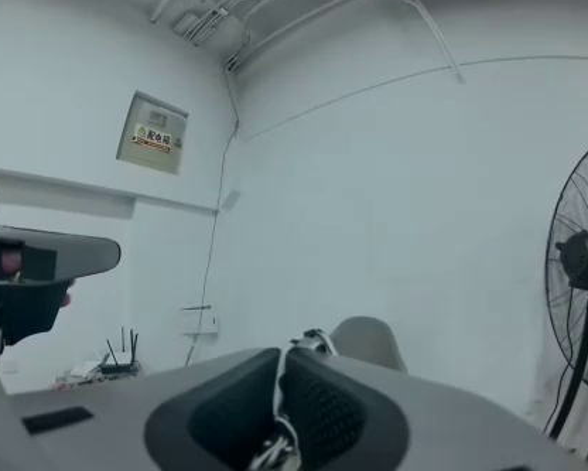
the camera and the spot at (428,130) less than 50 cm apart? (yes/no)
no

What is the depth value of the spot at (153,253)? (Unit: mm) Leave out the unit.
1323

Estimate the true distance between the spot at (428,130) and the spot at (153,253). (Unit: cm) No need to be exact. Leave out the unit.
189

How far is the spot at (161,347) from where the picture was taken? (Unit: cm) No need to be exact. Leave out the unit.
128

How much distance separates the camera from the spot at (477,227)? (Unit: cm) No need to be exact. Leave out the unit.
84

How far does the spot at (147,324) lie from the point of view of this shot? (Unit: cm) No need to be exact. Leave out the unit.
123

